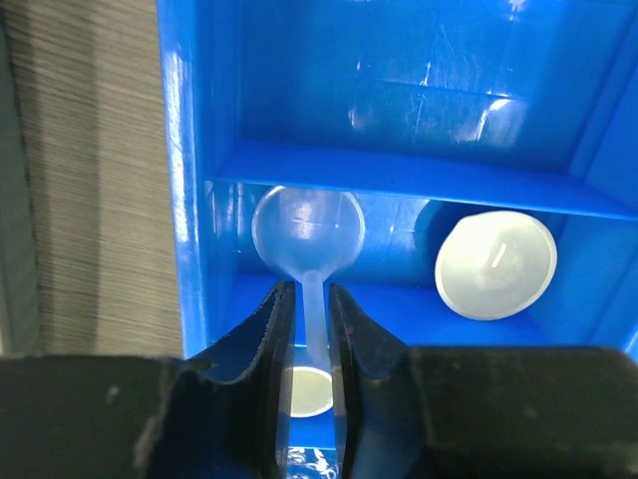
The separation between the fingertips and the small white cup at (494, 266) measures 122 mm.
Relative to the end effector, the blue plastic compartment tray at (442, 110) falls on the right.
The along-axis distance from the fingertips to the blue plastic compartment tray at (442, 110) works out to 96 mm.
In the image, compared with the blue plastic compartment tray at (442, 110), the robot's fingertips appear lower.
